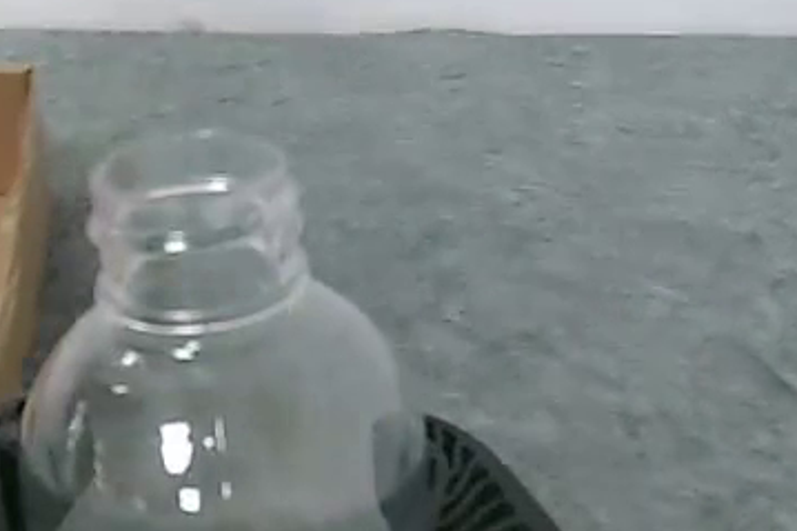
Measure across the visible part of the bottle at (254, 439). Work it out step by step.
Actual size ≈ 4.5 cm
Edges: (23, 439), (422, 439)
Size in the image = 422 - 23 = 399 px
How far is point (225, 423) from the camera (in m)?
0.102
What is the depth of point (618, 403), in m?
0.308
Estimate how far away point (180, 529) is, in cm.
10.1
